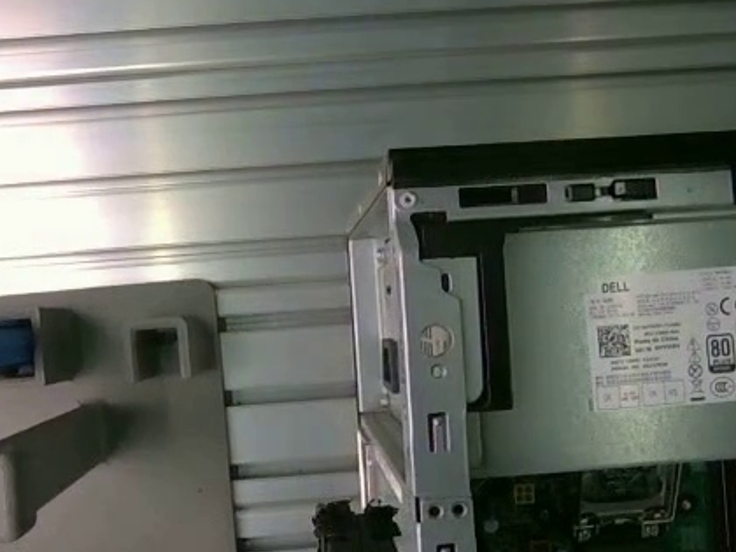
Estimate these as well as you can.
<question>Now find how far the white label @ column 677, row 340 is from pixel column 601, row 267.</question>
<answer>1.3 inches</answer>
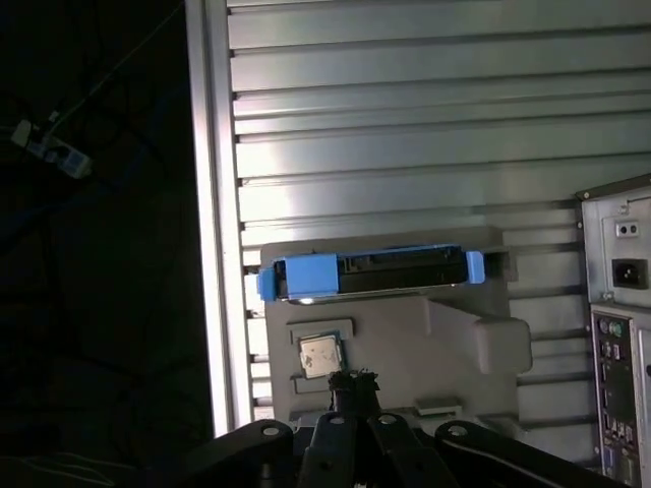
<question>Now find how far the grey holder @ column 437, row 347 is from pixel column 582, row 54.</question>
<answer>12.0 inches</answer>
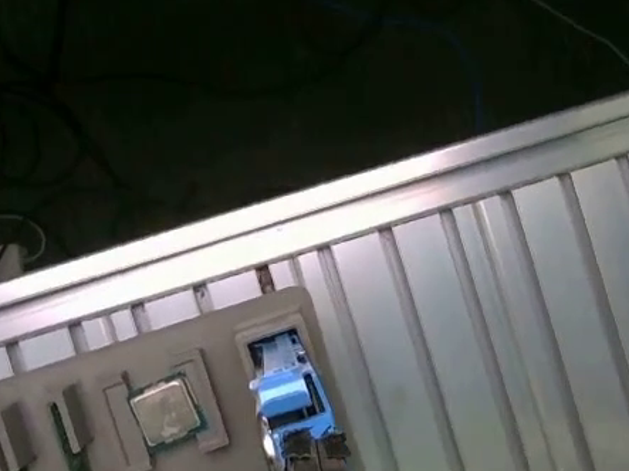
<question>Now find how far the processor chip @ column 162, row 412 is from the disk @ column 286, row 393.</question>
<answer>6.3 inches</answer>
